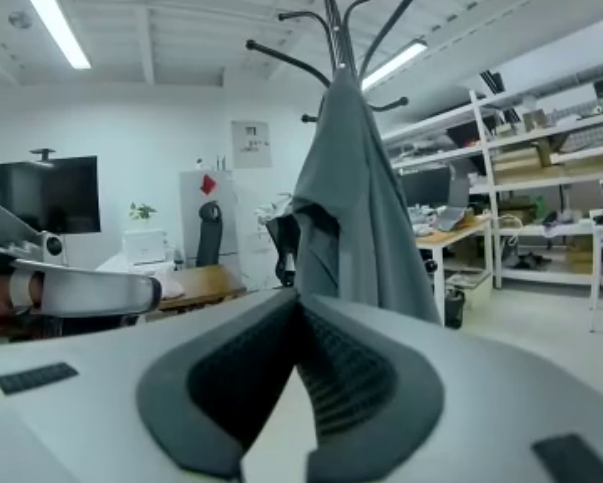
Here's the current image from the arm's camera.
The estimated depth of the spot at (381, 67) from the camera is 214.0 centimeters.
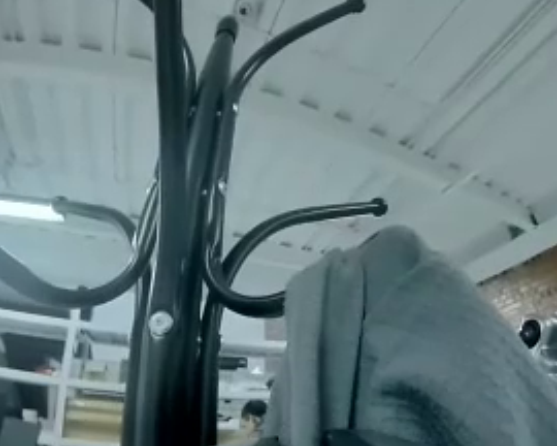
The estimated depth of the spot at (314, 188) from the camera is 242.5 centimeters.
